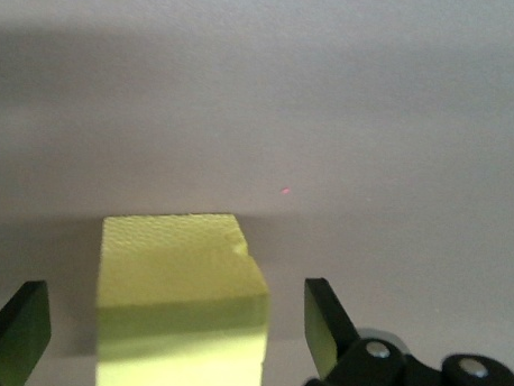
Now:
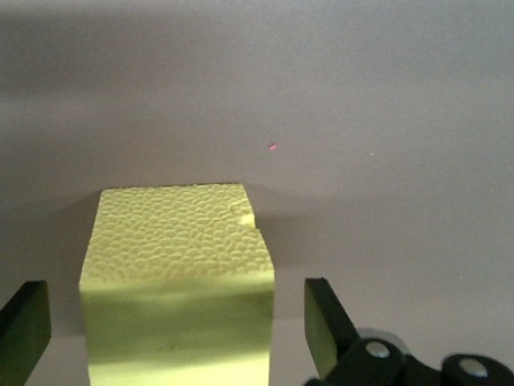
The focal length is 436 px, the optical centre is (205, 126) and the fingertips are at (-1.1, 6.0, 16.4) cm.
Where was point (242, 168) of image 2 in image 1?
[236, 197]
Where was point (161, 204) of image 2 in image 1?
[161, 232]
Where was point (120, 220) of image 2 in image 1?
[126, 247]
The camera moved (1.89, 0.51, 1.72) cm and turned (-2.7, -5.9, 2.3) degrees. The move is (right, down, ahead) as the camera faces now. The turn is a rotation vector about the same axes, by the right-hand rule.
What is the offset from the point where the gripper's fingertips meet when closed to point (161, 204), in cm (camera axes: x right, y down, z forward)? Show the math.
Match in image 1: (161, 232)
Lens distortion: small
With the camera's turn undone = (161, 232) rotated by (2.7, 5.9, -2.3) degrees = (210, 211)
Parallax in x = 210 - 161 = 49 px
Pixels from centre = 210 - 205 = 5 px
Depth = (focal length × move right - pixels from centre × move ahead) / parallax = (436 × 1.89 - 5 × 1.72) / 49 = (824.04 - 8.6) / 49 = 815.44 / 49 = 16.6 cm
Right of the camera = (x - centre x) × depth / focal length = (161 - 205) × 16.6 / 436 = -1.7 cm
Down from the camera = (y - centre y) × depth / focal length = (204 - 126) × 16.6 / 436 = 3.0 cm
From the fingertips = (right, down, depth) - fingertips = (-1.7, 3.0, 16.6) - (-1.1, 6.0, 16.4) = (-0.6, -3.0, 0.2) cm
Is that point where the fingertips would close? no
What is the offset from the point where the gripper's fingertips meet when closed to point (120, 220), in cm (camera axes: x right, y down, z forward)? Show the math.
Match in image 1: (126, 247)
Lens distortion: small
With the camera's turn undone = (126, 247) rotated by (2.7, 5.9, -2.3) degrees = (177, 226)
Parallax in x = 177 - 120 = 57 px
Pixels from centre = 177 - 205 = -28 px
Depth = (focal length × move right - pixels from centre × move ahead) / parallax = (436 × 1.89 - (-28) × 1.72) / 57 = (824.04 - (-48.16)) / 57 = 872.2 / 57 = 15.3 cm
Right of the camera = (x - centre x) × depth / focal length = (120 - 205) × 15.3 / 436 = -3.0 cm
Down from the camera = (y - centre y) × depth / focal length = (220 - 126) × 15.3 / 436 = 3.3 cm
From the fingertips = (right, down, depth) - fingertips = (-3.0, 3.3, 15.3) - (-1.1, 6.0, 16.4) = (-1.9, -2.7, -1.1) cm
Is that point where the fingertips would close? no
